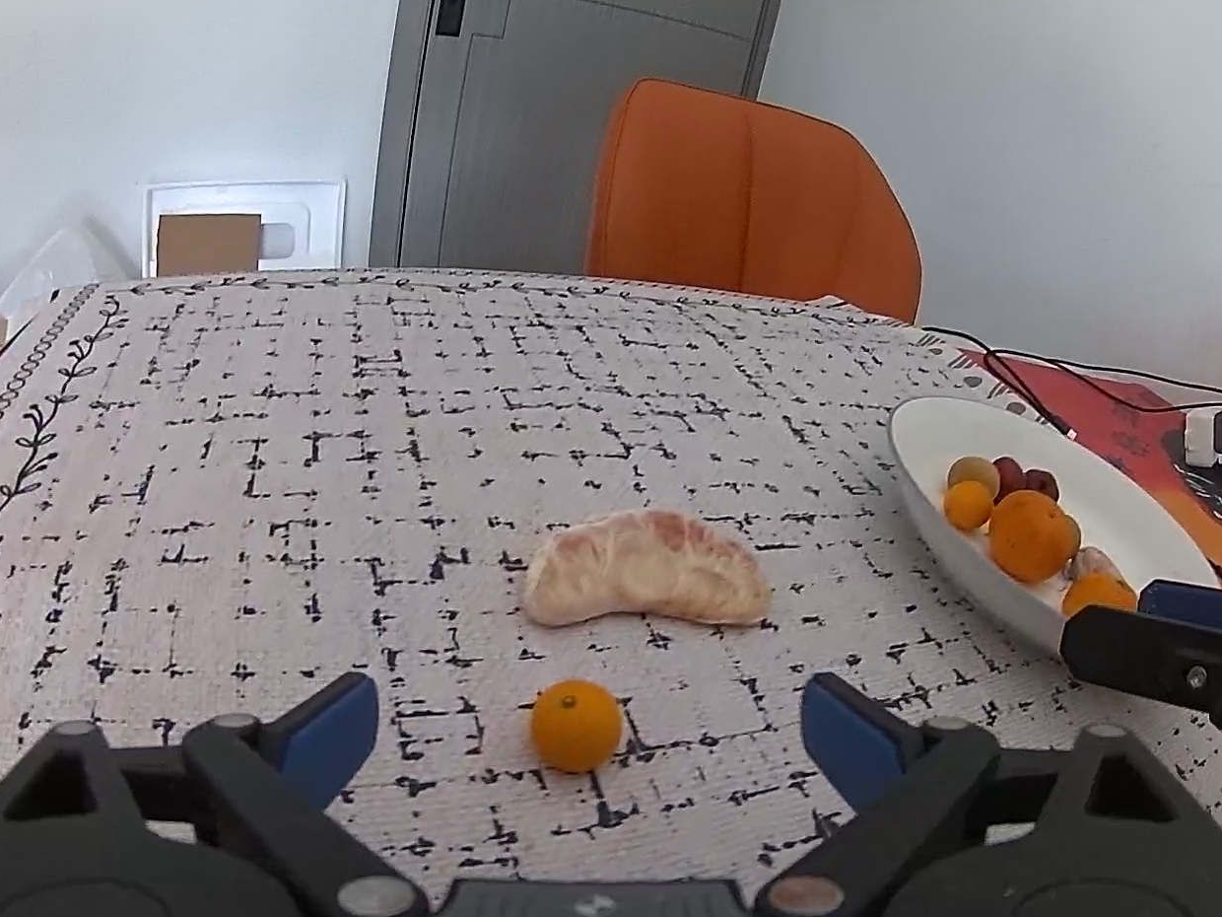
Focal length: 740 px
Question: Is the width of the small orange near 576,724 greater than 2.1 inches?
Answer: Nope

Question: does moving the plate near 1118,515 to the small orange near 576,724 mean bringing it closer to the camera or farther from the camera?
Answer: Closer

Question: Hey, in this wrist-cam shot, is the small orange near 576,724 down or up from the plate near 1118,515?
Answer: Down

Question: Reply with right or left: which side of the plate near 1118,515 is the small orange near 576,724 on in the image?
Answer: Left

